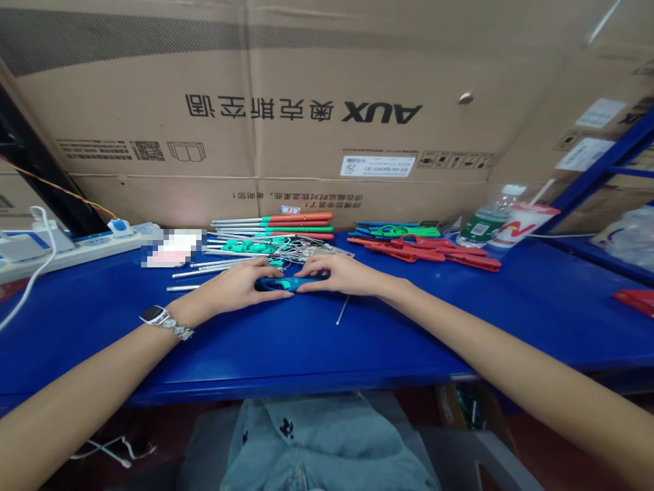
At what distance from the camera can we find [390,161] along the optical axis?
17.89 inches

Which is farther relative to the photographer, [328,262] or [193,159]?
[193,159]

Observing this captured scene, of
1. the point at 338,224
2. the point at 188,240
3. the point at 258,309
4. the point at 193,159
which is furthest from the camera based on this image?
the point at 338,224

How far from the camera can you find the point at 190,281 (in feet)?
1.144

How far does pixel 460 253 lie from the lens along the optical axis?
506mm

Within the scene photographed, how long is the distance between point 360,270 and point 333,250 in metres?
0.161

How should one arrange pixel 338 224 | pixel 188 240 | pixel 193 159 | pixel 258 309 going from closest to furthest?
pixel 258 309 → pixel 193 159 → pixel 188 240 → pixel 338 224

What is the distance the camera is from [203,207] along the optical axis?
453mm

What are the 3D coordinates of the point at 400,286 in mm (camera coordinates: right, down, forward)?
(93, 70, 297)

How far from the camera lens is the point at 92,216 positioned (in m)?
0.417

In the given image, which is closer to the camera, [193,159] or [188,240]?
[193,159]

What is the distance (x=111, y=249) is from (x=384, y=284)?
49.7 cm

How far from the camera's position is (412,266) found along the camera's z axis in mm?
493

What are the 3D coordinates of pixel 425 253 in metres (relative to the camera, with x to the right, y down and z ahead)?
(0.198, 0.023, 0.482)

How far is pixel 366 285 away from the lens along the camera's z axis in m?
0.301

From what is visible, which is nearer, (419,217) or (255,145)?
(255,145)

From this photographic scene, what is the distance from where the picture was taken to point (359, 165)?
1.466 ft

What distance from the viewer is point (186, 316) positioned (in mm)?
225

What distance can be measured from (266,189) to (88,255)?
0.375 meters

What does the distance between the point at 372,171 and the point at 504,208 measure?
0.300 metres

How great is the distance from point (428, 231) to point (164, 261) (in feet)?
1.885

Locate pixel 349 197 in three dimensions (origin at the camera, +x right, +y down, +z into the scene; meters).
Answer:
(0.047, -0.141, 0.504)

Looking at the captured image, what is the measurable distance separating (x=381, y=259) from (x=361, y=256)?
4.4 centimetres
